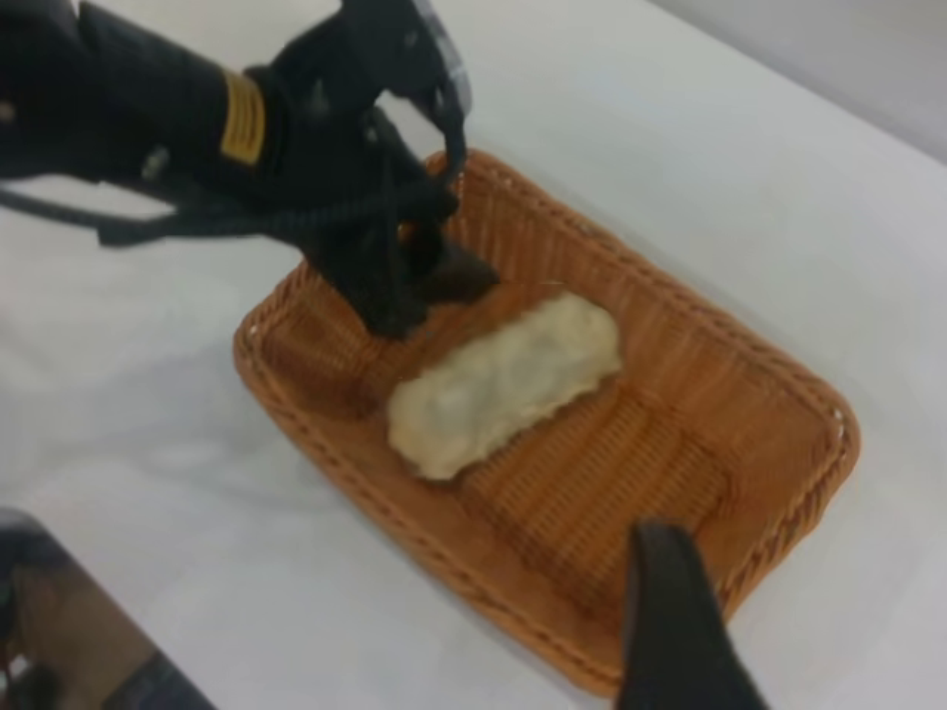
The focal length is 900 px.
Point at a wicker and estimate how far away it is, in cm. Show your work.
Location: (718, 437)
Edges: (424, 565), (647, 263)
Size in pixels = sqrt((647 - 424)^2 + (565 - 263)^2) = 375 px
Actual size ≈ 20.5 cm
Distance from the camera = focal length * actual size / size in pixels = 900 * 20.5 / 375 = 49.2 cm
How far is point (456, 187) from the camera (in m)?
0.540
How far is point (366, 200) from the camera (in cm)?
39.0
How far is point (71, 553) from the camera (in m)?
0.542
